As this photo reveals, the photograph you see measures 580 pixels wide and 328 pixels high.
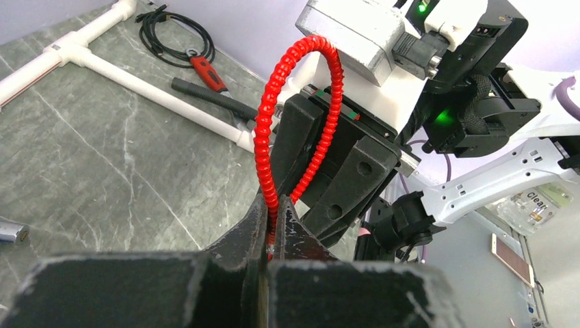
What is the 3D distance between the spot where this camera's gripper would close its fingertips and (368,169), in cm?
4.9

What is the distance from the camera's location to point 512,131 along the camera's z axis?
0.25 m

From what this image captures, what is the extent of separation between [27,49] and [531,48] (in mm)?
903

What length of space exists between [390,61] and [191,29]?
0.71 metres

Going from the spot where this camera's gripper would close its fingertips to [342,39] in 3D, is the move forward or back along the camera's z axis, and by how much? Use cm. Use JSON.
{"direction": "back", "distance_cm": 3.0}

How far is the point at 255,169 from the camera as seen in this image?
57.4 cm

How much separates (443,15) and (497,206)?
1.00 meters

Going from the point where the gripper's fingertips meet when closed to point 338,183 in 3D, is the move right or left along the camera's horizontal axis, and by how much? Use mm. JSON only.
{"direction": "right", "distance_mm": 33}

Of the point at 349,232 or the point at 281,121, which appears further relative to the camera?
the point at 349,232

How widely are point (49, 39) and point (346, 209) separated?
0.63 meters

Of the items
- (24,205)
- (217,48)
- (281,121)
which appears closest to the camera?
(281,121)

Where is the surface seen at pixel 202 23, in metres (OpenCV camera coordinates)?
(-0.216, -0.355, 0.732)

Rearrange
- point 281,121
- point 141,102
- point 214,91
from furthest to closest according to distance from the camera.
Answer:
point 214,91 → point 141,102 → point 281,121

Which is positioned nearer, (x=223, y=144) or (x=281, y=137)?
(x=281, y=137)

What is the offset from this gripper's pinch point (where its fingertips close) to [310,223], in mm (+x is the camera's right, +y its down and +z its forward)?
(19, 17, 28)

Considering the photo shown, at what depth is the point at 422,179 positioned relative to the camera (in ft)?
2.70

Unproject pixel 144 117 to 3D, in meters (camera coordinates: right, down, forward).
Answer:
(-0.257, -0.085, 0.523)

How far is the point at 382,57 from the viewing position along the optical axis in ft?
0.39

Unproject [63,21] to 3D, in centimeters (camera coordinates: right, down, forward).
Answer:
(-42.9, -27.4, 55.4)

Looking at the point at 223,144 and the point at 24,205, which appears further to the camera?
the point at 223,144

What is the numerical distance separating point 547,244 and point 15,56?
1.38 m

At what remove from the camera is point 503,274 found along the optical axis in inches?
30.01

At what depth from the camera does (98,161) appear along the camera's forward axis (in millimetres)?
446

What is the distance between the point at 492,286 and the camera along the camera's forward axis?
71.4 centimetres

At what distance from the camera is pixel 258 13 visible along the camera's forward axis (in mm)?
675

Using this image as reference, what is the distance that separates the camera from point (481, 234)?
814mm

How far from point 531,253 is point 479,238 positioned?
0.26 metres
